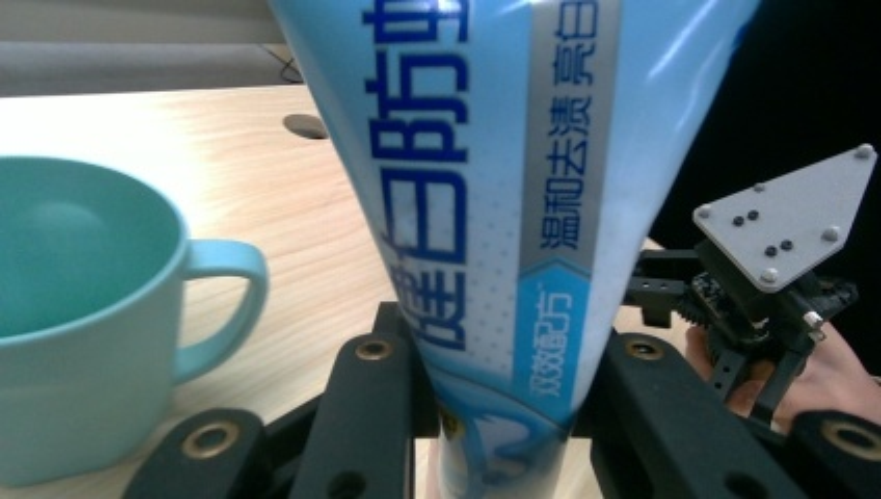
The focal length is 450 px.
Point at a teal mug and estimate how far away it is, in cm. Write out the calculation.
Pixel: (102, 256)
Endpoints: (134, 179), (134, 448)
Span in pixels = 448 - 179 = 269 px
Real span: about 11.0 cm
Depth = focal length * real span / span in pixels = 450 * 11.0 / 269 = 18.4 cm
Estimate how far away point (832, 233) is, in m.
0.193
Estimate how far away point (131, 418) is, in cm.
17.0
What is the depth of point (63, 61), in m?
1.453
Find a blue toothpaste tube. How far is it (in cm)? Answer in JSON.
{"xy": [512, 109], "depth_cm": 4.7}
